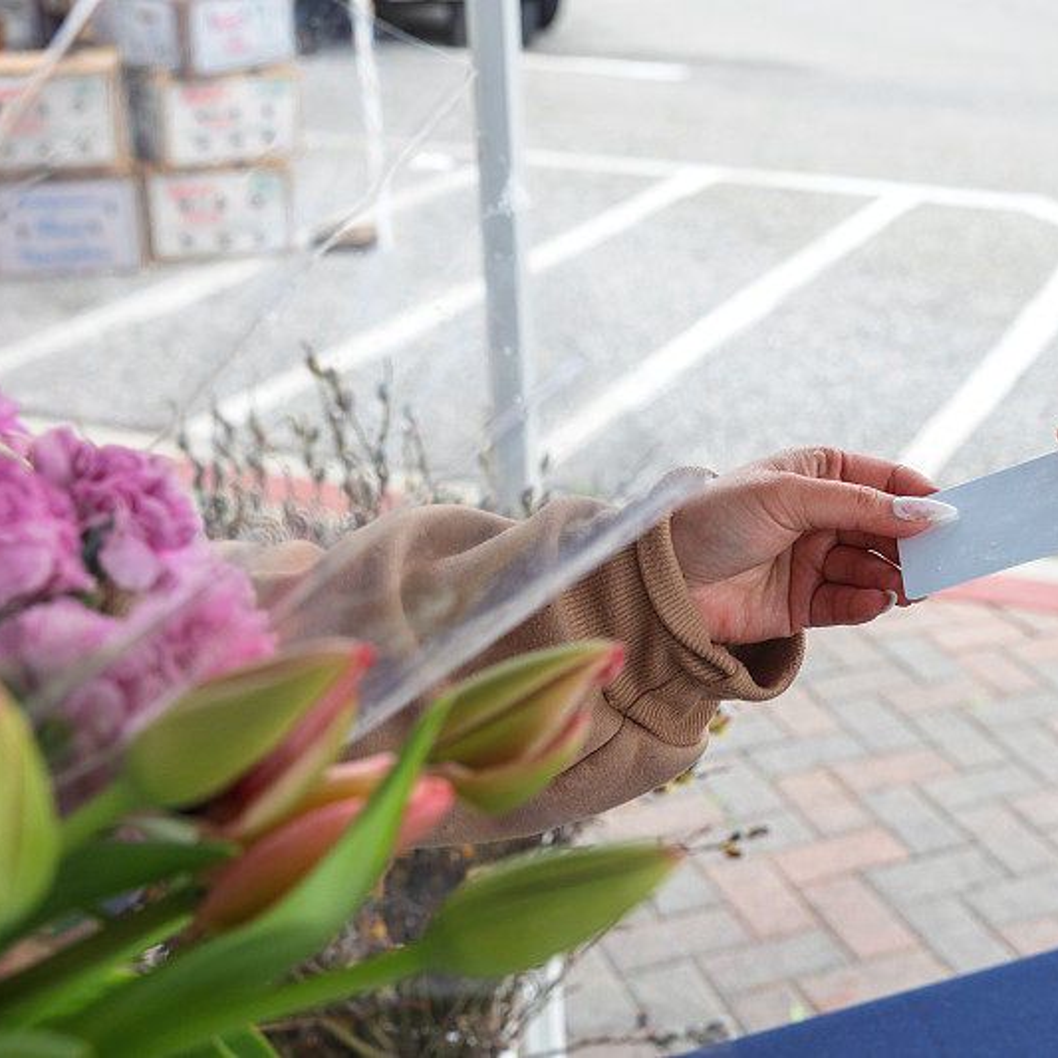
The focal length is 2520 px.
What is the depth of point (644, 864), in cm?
53.7
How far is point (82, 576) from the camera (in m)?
0.55
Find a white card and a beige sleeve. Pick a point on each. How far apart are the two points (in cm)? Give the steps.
White card: at (1023, 519), depth ≈ 81.9 cm
Beige sleeve: at (608, 602), depth ≈ 86.7 cm
Gap in the image plane ≈ 14.1 cm
Depth gap = 86.7 − 81.9 = 4.8 cm
Straight-line distance = √(gap in the image plane² + depth gap²) = √(14.1² + 4.8²) = 14.9 cm
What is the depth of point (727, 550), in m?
0.93
